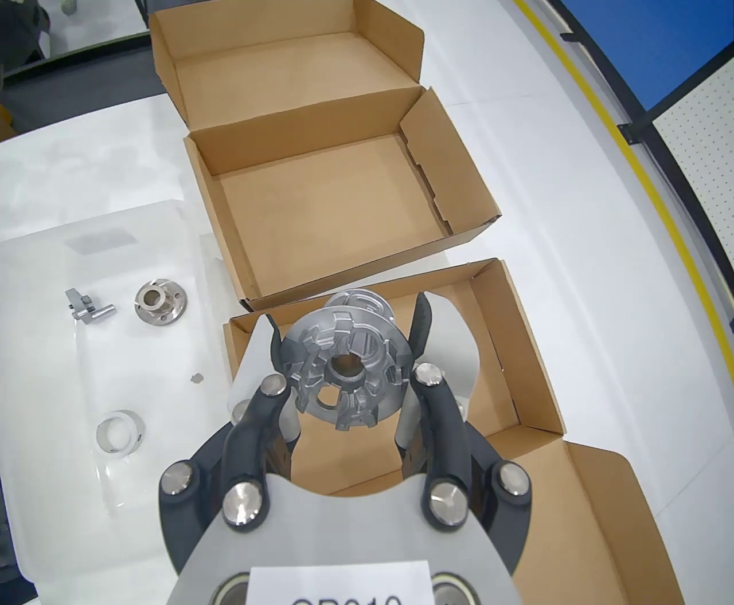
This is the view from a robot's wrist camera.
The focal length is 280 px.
Q: Is the flanged bushing at <161, 302> or is the grey toothed hub at <347, 374> the farther one from the camera?
A: The flanged bushing is more distant.
Q: Depth estimate for the spot at pixel <625, 92>, please.
A: 115.9 centimetres from the camera.
Q: What depth does the camera see the small bracket at <85, 306> at?
A: The depth is 30.0 centimetres.
Q: Looking at this photo, what's the depth of the spot at pixel <422, 369>?
A: Estimated at 9.0 centimetres.
